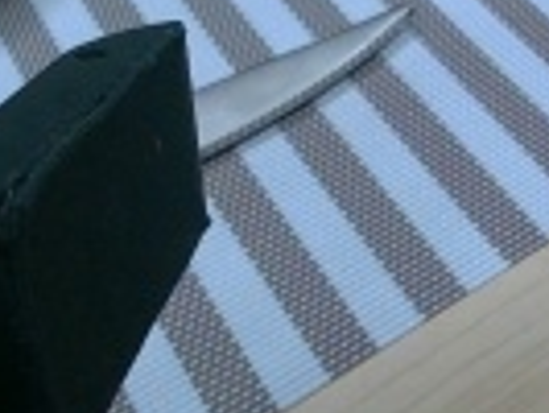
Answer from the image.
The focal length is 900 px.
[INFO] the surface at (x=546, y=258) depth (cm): 19
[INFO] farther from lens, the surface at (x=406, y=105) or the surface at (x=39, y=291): surface at (x=406, y=105)
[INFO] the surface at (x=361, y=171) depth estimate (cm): 21
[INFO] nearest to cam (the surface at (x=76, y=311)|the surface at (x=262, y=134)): surface at (x=76, y=311)
